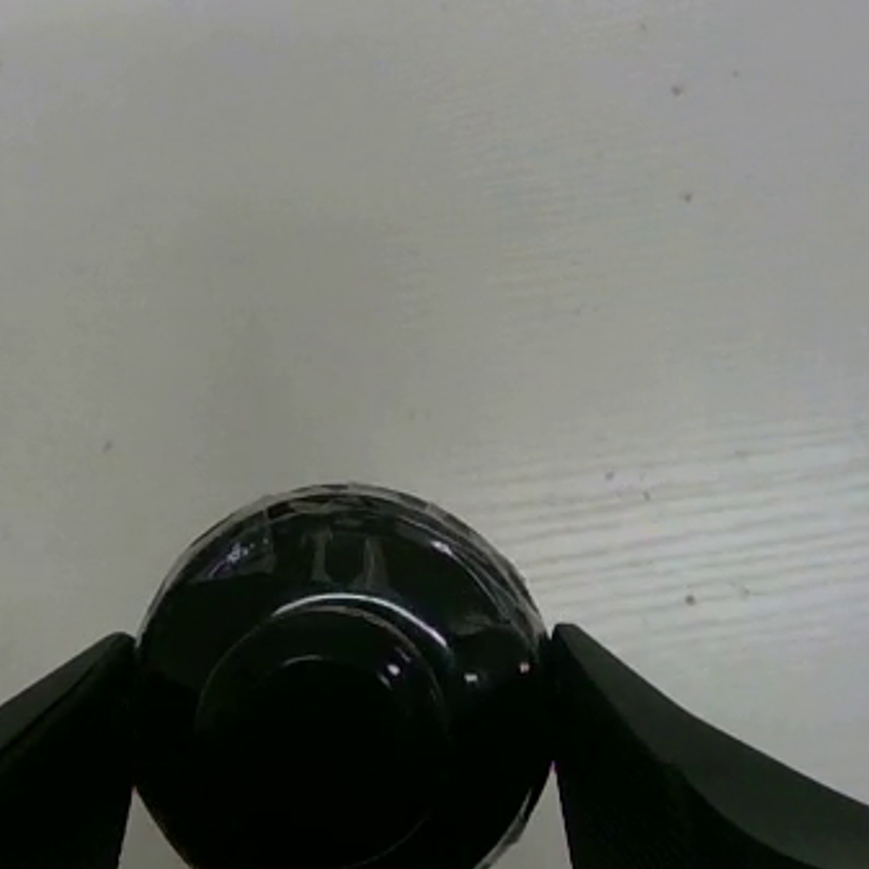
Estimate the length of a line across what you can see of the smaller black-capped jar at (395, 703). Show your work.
Actual size ≈ 5.1 cm
Endpoints: (140, 703), (542, 703)
Size in the image = 542 − 140 = 402 px
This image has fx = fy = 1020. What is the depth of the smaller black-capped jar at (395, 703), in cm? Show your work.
Depth = focal length × actual size ÷ size in the image = 1020 × 5.1 ÷ 402 = 12.9 cm
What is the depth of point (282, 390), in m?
0.28
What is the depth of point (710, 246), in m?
0.27
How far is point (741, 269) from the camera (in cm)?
27.2
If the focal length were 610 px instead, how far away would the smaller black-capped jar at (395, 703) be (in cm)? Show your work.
Depth = focal length × actual size ÷ size in the image = 610 × 5.1 ÷ 402 = 7.7 cm
